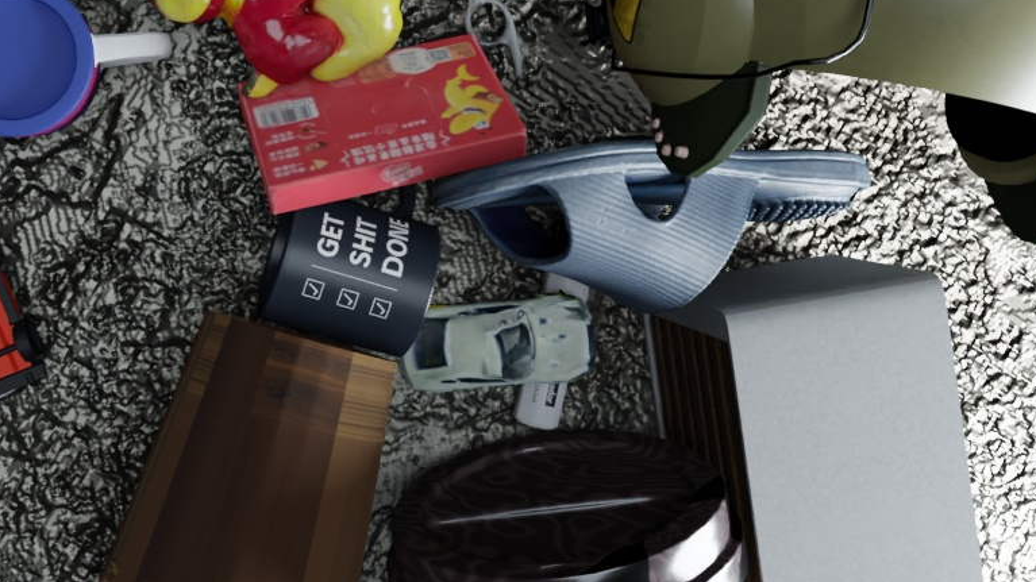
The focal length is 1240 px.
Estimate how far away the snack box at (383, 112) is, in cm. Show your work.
Edge pixels: (254, 154), (505, 88)
True size parallel to the image plane ≈ 13.4 cm
Size in the image = √((505 − 254)² + (154 − 88)²) = 260 px
Distance = focal length × true size ÷ size in the image = 1240 × 13.4 ÷ 260 = 63.9 cm
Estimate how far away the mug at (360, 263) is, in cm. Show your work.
Edge pixels: (263, 271), (437, 270)
True size parallel to the image plane ≈ 9.2 cm
Size in the image = √((437 − 263)² + (271 − 270)²) = 174 px
Distance = focal length × true size ÷ size in the image = 1240 × 9.2 ÷ 174 = 65.6 cm
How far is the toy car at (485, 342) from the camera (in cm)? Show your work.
Edge pixels: (403, 355), (592, 340)
True size parallel to the image plane ≈ 10.2 cm
Size in the image = √((592 − 403)² + (355 − 340)²) = 190 px
Distance = focal length × true size ÷ size in the image = 1240 × 10.2 ÷ 190 = 66.6 cm
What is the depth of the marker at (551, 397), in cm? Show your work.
Edge pixels: (569, 277), (533, 429)
True size parallel to the image plane ≈ 8.6 cm
Size in the image = √((569 − 533)² + (429 − 277)²) = 156 px
Distance = focal length × true size ÷ size in the image = 1240 × 8.6 ÷ 156 = 68.4 cm
